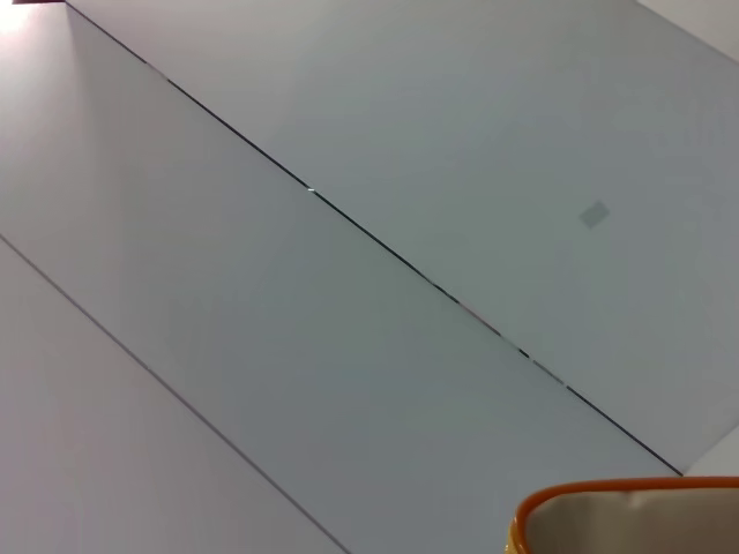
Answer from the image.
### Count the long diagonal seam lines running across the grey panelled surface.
There are two long diagonal seam lines.

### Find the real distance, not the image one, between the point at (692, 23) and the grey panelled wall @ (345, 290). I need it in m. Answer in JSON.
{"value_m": 0.442}

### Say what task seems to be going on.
No clear task is visible.

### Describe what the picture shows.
A tilted view of a plain grey panelled surface crossed by diagonal seams, with part of an orange-rimmed object with a beige inside in the bottom right corner.

